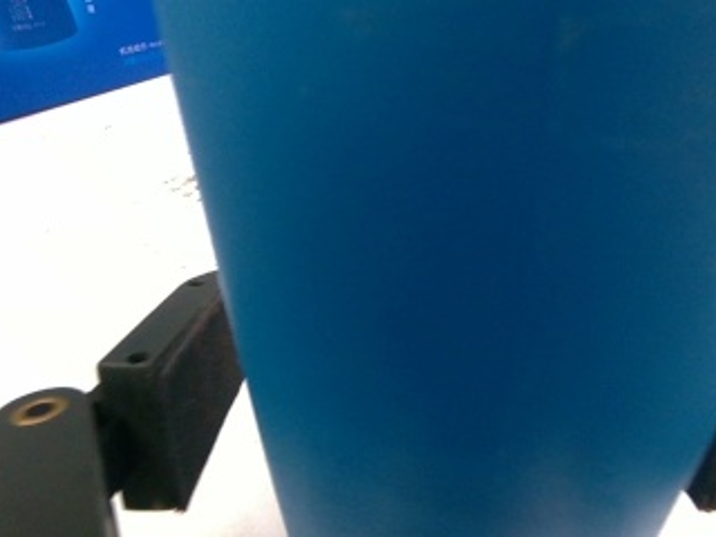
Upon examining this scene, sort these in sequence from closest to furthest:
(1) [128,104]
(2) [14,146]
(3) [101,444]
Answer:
(3) [101,444], (2) [14,146], (1) [128,104]

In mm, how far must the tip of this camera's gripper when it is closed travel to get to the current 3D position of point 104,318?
134

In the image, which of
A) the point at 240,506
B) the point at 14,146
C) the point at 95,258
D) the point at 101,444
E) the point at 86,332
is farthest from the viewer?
the point at 14,146

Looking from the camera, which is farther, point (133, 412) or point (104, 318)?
point (104, 318)

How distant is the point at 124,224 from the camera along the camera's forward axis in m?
0.244

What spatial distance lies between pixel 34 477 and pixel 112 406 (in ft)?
0.054

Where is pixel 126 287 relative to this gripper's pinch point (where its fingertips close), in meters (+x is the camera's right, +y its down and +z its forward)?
(-0.108, 0.001, 0.091)

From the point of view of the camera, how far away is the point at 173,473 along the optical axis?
2.83 inches

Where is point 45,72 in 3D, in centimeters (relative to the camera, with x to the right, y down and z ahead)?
(-24.3, -15.3, 38.4)

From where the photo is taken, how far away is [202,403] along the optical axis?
3.13 inches

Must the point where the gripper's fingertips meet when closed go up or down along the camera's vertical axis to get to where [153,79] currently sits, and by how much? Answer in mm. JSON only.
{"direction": "up", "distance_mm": 182}

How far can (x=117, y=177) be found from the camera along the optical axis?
0.289m

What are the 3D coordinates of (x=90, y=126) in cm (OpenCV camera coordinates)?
(-19.6, -10.4, 36.1)

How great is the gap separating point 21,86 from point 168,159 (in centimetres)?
17.1

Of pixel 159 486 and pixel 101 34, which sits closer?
pixel 159 486

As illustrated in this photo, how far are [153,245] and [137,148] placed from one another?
4.98 inches

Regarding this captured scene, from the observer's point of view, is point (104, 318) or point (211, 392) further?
point (104, 318)

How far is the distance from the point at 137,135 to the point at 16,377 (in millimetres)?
221

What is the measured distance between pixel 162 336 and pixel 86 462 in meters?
0.023

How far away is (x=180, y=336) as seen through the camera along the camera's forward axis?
7.5 cm

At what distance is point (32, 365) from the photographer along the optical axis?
0.559 feet

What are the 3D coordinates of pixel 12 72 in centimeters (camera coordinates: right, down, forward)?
(-25.7, -14.6, 36.8)

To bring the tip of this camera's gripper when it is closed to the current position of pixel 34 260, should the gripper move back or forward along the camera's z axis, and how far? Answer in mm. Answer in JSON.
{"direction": "forward", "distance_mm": 111}

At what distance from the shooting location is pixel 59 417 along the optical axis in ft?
0.205

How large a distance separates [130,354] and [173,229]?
18.0 cm

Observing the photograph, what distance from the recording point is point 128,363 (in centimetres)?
6.8

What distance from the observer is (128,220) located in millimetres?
247
